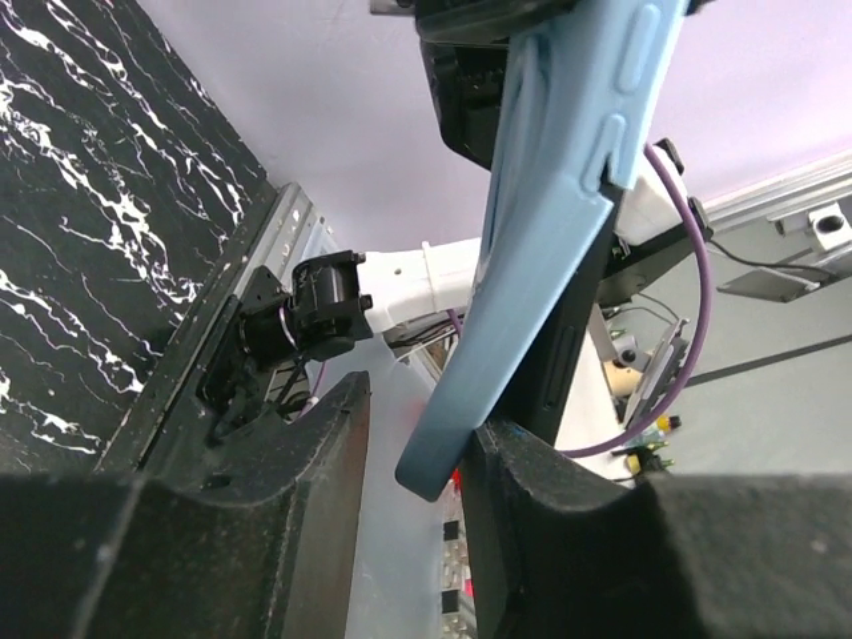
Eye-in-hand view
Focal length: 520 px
Lateral offset direction of the light blue case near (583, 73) relative to the TCP: left or right? Tell me briefly.
Answer: From what I can see, right.
What's the depth of the light blue case in this frame in m? No need to be exact. Answer in a sentence.
Answer: I'd estimate 0.08 meters.
